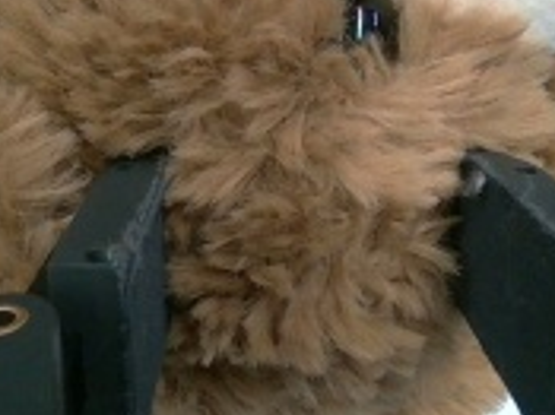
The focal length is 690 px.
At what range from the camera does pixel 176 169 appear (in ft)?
0.288

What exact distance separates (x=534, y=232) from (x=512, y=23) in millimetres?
33

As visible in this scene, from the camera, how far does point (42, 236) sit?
0.088m

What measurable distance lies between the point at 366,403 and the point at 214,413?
0.021m

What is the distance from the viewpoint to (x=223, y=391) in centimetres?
9.8

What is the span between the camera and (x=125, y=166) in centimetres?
8.8

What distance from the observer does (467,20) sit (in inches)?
3.60

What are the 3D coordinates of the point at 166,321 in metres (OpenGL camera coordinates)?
(-0.014, -0.015, -0.090)

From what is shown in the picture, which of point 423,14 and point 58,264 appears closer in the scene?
point 58,264

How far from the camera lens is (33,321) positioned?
0.066m

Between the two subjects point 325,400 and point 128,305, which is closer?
point 128,305

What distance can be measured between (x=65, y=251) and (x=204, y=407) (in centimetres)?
3.8

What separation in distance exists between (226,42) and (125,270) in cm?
3.2

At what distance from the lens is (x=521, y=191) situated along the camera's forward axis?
3.26 inches

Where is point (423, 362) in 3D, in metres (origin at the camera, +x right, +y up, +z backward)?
(0.020, -0.022, -0.099)

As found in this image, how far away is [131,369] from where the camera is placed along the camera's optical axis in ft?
0.238

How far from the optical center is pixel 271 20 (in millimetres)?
86

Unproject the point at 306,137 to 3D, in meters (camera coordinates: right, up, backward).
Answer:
(0.004, 0.009, -0.087)

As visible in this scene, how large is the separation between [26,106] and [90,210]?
0.020 metres
